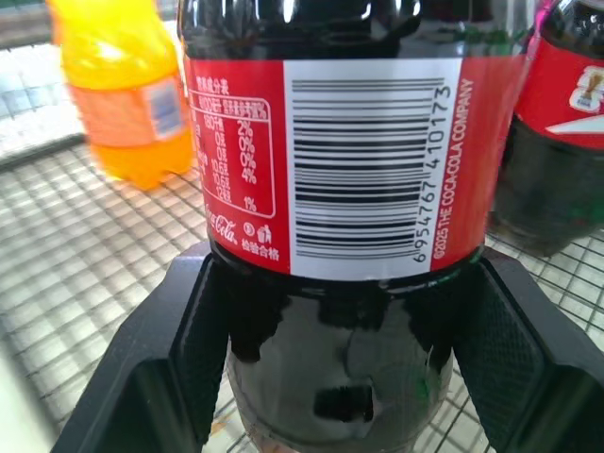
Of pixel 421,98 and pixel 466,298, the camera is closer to pixel 421,98.
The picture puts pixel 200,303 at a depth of 67 mm.
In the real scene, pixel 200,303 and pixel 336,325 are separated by 24 mm, point to point.
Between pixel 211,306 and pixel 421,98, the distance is 51 mm.
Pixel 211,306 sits 72 mm from the camera.
